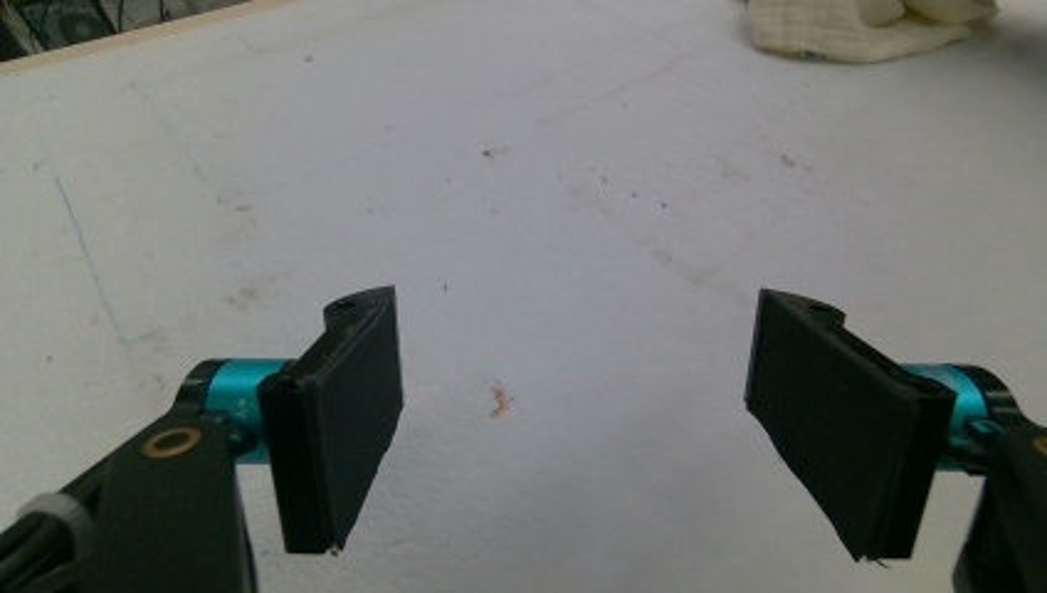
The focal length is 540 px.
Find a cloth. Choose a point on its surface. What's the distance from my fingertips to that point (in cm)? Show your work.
Where the fingertips would meet: pixel (572, 326), depth ≈ 11.2 cm
Cloth: pixel (853, 28), depth ≈ 33.0 cm
Forward = object depth - fingertip depth = 33.0 - 11.2 = 21.8 cm
Right of the fingertips ≈ 19.6 cm
Down from the fingertips ≈ -17.3 cm
Distance = sqrt(forward^2 + right^2 + down^2) = sqrt(21.8^2 + 19.6^2 + (-17.3)^2) = 34.0 cm
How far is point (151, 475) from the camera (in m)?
0.059
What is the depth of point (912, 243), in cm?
22.6
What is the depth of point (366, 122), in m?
0.287
